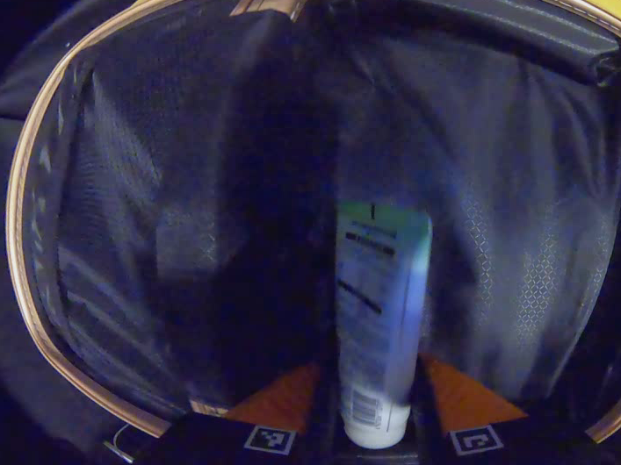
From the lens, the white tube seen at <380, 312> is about 0.08 m away.
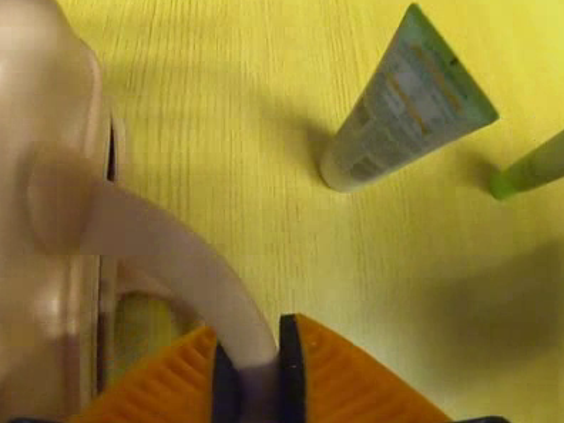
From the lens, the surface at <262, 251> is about 0.27 m away.
